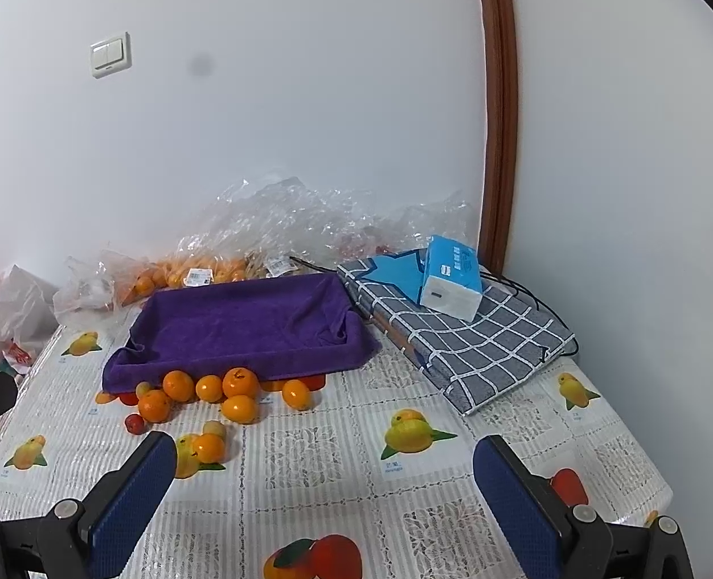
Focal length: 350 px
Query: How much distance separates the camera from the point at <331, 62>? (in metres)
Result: Its depth is about 0.593 meters.
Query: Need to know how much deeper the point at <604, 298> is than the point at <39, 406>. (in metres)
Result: Roughly 0.160 meters.
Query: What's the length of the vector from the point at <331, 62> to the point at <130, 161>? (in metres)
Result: roughly 0.453 meters
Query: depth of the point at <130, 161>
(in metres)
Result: 0.584 meters from the camera.
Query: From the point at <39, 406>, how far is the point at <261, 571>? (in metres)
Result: Best guess: 0.425 meters.
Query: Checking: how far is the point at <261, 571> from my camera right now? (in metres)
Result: Around 0.210 meters.
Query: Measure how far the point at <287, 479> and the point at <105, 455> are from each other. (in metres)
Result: About 0.223 meters apart.
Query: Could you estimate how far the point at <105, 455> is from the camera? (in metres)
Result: It's roughly 0.291 meters from the lens.
